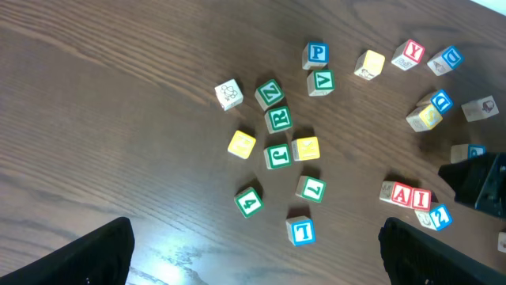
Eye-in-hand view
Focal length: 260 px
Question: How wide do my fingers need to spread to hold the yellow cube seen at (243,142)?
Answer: 3.1cm

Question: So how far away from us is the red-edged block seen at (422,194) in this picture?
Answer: 37.3cm

